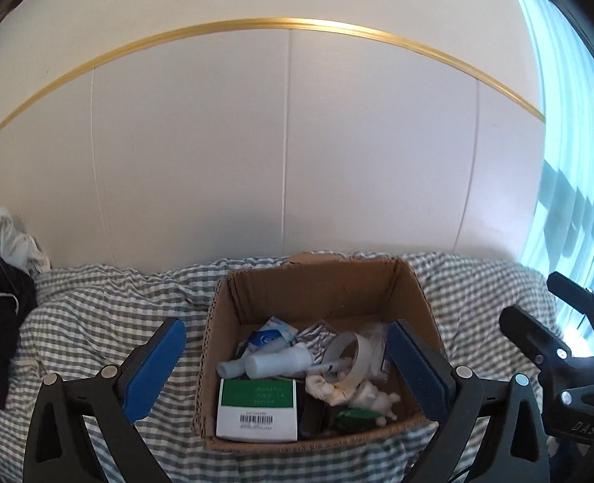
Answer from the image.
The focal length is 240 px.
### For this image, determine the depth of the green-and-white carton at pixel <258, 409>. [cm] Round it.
It's about 21 cm away.

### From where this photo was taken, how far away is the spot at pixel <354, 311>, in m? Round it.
About 0.38 m from the camera.

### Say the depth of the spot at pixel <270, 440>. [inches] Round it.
It's 7 in away.

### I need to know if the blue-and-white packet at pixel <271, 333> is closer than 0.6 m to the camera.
yes

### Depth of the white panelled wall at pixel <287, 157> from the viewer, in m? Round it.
It's 0.36 m away.

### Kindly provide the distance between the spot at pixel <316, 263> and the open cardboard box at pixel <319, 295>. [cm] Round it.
Estimated: 6 cm.

